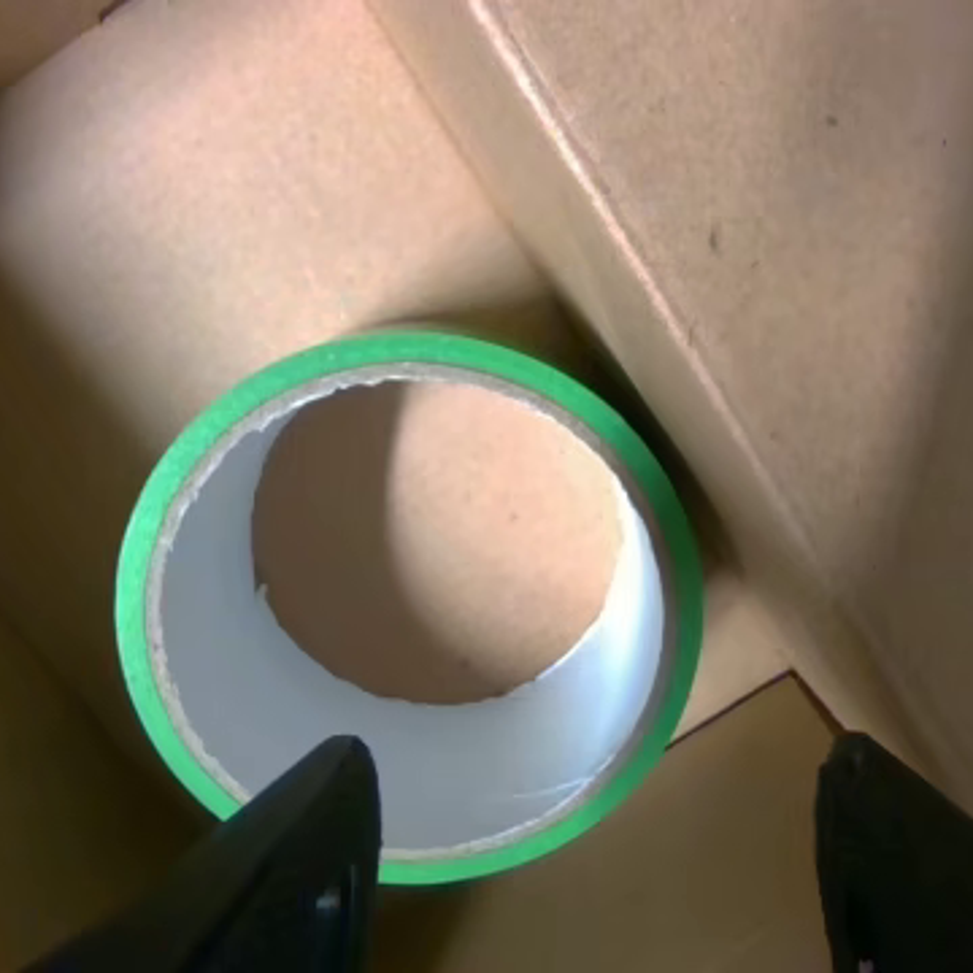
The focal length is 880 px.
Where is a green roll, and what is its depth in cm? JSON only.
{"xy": [506, 771], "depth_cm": 16.3}
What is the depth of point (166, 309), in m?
0.165
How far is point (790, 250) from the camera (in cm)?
8.3
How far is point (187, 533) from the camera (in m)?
0.131
